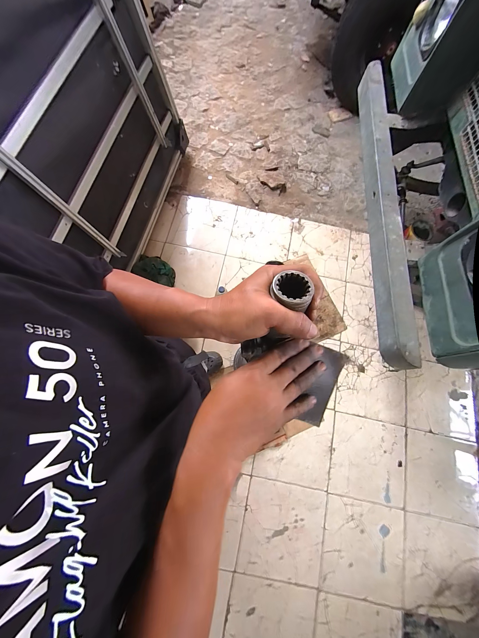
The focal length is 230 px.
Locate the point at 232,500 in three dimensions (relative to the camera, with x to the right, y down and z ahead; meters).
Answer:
(-0.038, 0.921, 1.147)

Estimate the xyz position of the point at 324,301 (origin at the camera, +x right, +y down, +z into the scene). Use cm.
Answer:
(54.3, -11.2, 144.1)

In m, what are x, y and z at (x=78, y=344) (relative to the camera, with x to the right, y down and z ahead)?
(-0.130, 0.021, 0.183)

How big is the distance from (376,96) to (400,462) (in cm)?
189.6

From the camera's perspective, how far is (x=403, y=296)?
2.684 feet

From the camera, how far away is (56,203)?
2.695 feet

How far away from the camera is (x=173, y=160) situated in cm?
147.8

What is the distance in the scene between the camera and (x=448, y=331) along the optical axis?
715 mm

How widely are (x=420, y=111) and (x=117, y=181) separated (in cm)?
146.4

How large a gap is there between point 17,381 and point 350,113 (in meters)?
2.668

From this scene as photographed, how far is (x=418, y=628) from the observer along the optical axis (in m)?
0.995

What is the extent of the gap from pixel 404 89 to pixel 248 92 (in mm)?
1423

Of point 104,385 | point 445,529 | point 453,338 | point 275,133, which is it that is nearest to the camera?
point 104,385

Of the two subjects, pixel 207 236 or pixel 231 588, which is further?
pixel 207 236

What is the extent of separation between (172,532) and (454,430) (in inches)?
64.53

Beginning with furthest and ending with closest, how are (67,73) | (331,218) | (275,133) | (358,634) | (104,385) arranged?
(275,133) → (331,218) → (358,634) → (67,73) → (104,385)

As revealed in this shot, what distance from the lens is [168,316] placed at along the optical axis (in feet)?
0.829

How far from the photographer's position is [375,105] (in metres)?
1.122

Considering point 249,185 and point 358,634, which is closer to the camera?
point 358,634

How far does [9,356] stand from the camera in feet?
0.454

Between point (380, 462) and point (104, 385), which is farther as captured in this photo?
point (380, 462)

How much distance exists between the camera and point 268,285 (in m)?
0.220

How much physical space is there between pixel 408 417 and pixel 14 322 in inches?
64.33
